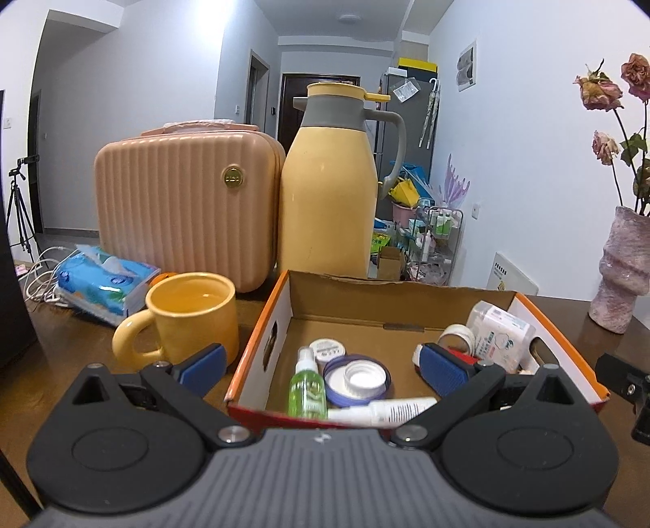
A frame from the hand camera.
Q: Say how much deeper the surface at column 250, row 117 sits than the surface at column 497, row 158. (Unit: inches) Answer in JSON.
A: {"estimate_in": 80.3}
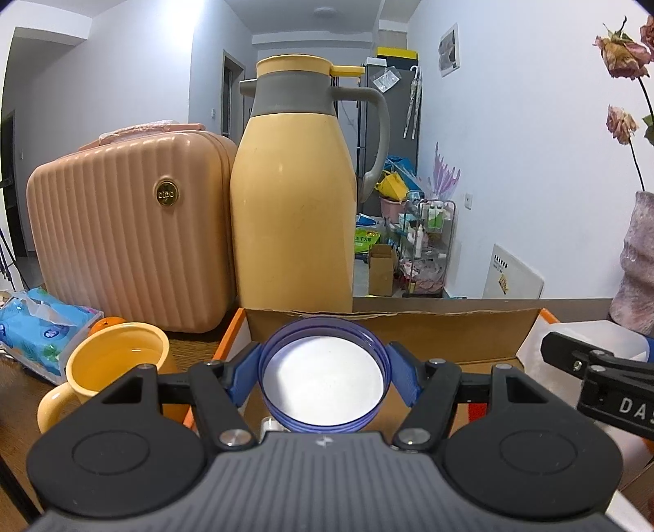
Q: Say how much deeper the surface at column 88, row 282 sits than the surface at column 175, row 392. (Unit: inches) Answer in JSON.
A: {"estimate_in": 8.3}
